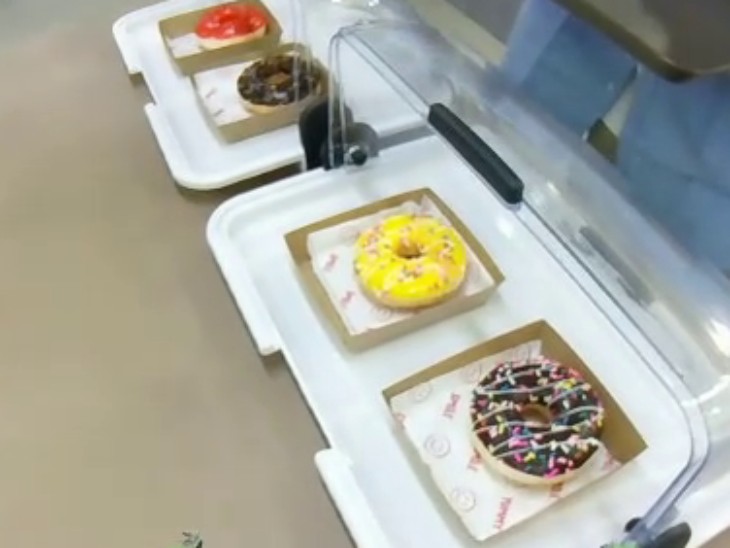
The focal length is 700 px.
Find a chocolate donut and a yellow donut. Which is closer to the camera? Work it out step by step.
Chocolate donut: at (536, 412), depth: about 46.2 cm
Yellow donut: at (410, 257), depth: about 56.6 cm
Comparison: 46.2 < 56.6
Closer: chocolate donut
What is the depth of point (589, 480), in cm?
44.3
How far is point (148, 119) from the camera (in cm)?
70.8
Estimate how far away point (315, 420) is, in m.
0.512
